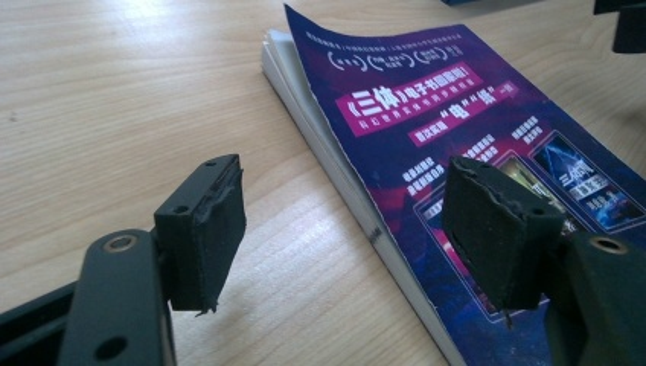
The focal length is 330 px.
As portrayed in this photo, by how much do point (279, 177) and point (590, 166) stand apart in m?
0.19

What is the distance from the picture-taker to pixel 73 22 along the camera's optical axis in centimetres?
20.3

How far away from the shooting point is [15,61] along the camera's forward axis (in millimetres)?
177

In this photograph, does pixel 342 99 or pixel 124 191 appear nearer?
pixel 124 191

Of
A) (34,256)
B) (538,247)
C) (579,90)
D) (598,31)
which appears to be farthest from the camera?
(598,31)

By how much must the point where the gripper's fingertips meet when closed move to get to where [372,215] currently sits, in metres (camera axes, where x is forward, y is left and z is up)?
(0.040, -0.017, -0.019)

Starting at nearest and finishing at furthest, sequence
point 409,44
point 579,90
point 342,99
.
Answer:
point 342,99
point 409,44
point 579,90

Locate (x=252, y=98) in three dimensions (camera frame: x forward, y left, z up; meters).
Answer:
(0.193, 0.041, 0.050)

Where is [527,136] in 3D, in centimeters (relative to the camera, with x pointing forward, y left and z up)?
(20.8, -13.0, 3.0)

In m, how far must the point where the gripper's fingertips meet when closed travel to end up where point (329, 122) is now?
0.06

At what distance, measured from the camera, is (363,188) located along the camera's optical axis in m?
0.15

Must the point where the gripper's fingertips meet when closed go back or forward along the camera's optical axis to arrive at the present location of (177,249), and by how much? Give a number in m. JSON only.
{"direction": "back", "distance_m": 0.035}

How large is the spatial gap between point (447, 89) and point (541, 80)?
107mm

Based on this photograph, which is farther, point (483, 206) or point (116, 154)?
point (116, 154)

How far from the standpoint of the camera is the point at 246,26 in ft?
0.76

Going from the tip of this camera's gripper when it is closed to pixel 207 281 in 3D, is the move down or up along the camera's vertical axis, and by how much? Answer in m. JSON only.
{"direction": "down", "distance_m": 0.028}

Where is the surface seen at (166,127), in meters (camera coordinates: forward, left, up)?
(0.171, 0.081, 0.029)

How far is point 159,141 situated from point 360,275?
0.12m

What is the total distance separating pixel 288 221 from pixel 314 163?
37 mm

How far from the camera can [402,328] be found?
136 millimetres

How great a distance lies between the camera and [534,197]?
0.08m

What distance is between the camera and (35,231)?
0.13 m

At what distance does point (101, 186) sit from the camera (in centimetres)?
14.6

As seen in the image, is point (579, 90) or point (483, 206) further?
point (579, 90)

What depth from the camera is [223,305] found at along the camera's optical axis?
0.13 meters

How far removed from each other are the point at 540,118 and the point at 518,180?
6.5 cm

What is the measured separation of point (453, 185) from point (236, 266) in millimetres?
91
